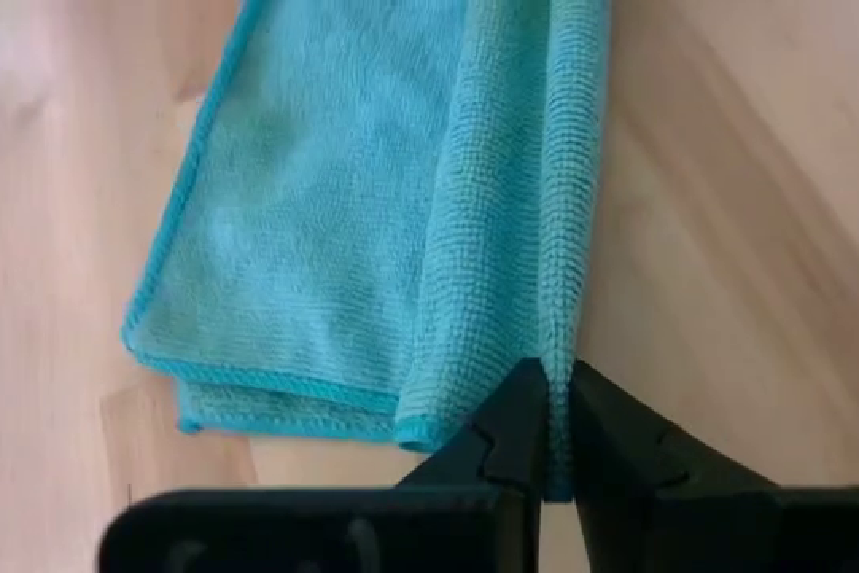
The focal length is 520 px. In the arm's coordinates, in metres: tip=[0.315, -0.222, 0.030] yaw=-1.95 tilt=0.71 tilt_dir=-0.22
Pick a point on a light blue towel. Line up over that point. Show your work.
Light blue towel: pixel (365, 271)
Spot straight below the gripper: (558, 396)
Error right in the picture ~ -0.051 m
Error up in the picture ~ 0.033 m
Picture right, in the arm's axes = (cos(yaw), sin(yaw)) = (cos(-1.95), sin(-1.95)) = (-0.370, -0.929)
Picture up, in the arm's axes = (-sin(yaw), cos(yaw)) = (0.929, -0.370)
Move = error right * picture right + error up * picture up = -0.051 * (-0.370, -0.929) + 0.033 * (0.929, -0.370) = (0.050, 0.035) m
Goal = tip + move = (0.315, -0.222) + (0.050, 0.035) = (0.365, -0.187) m
Distance to move = sqrt(0.050**2 + 0.035**2) = 0.061 m
Lined up before moving (within 0.02 m)? 0.061 >= 0.02, so no
